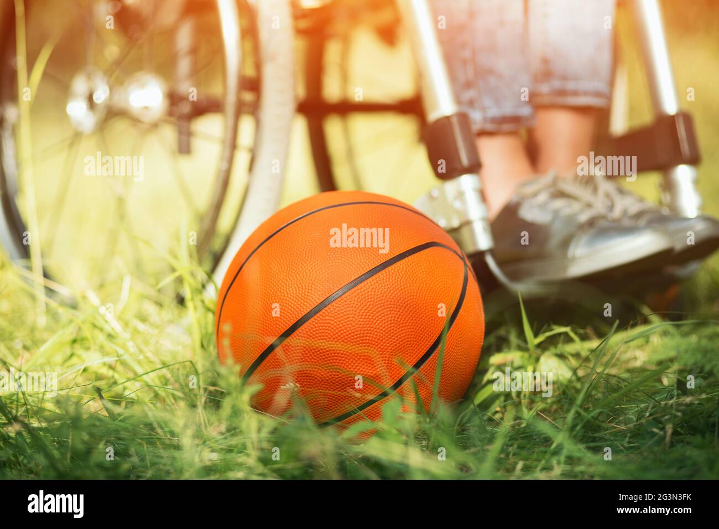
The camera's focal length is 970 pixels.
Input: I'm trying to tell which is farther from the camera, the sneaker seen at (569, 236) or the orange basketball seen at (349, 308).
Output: sneaker
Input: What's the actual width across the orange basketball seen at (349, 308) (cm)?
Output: 24.3
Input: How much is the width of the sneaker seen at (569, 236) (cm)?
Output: 12.0
